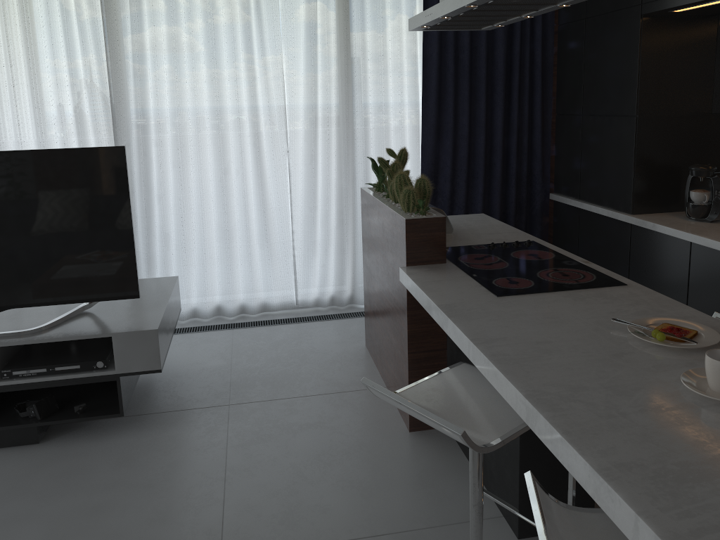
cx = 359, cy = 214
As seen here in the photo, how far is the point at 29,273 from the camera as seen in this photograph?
2.77 m

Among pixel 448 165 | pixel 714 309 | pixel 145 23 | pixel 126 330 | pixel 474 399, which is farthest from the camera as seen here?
pixel 448 165

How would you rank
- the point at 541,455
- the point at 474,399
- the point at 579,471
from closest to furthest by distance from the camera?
the point at 579,471
the point at 474,399
the point at 541,455

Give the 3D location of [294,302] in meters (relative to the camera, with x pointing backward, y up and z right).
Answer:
(-4.39, -0.62, -0.46)

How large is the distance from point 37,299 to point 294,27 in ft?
7.52

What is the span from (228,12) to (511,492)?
3214 mm

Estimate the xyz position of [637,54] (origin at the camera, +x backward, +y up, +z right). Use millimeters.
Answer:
(-3430, 884, 1532)

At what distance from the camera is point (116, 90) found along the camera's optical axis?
3.93 m

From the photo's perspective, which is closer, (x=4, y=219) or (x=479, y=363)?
(x=479, y=363)

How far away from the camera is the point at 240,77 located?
4076 millimetres

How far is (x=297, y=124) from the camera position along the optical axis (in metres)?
4.19

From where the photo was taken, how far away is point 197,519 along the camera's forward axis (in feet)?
7.28

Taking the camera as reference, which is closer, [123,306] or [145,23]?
[123,306]

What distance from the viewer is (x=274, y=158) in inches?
165

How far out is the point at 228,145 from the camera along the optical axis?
163 inches

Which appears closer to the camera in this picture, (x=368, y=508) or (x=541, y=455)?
(x=541, y=455)

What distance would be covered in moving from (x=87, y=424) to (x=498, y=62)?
3311mm

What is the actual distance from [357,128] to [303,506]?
2610 millimetres

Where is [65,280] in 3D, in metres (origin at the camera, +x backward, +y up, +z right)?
(-2.80, -0.30, -1.33)

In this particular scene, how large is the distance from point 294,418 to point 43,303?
125cm

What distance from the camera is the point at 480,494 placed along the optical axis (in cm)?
175

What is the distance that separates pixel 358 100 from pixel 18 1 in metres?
2.17

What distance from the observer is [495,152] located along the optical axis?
173 inches
